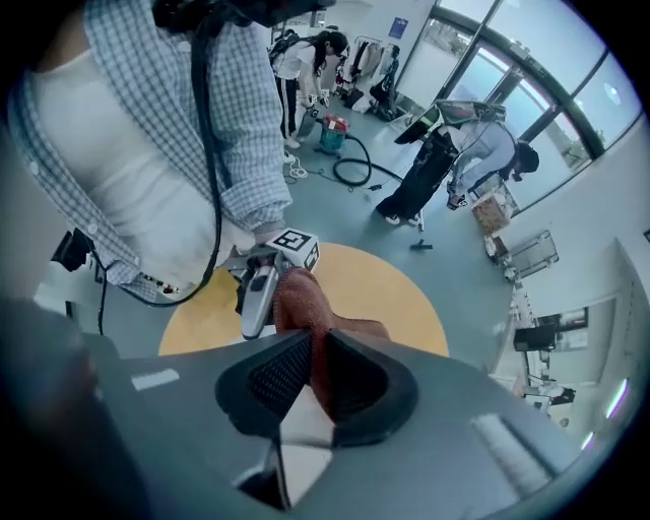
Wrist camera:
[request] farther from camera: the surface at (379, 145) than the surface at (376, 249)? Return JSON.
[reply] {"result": true}
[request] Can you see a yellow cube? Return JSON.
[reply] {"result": false}
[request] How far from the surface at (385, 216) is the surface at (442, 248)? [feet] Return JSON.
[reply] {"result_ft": 3}
